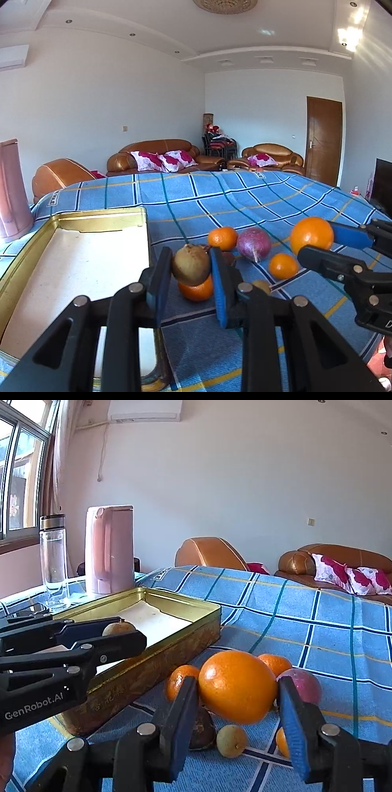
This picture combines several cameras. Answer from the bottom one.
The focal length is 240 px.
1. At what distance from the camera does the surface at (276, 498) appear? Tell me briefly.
The camera is 2.60 metres from the surface at (276, 498).
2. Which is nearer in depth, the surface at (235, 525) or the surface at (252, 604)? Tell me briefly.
Closer: the surface at (252, 604)
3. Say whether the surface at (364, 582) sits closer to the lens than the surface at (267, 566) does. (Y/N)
Y
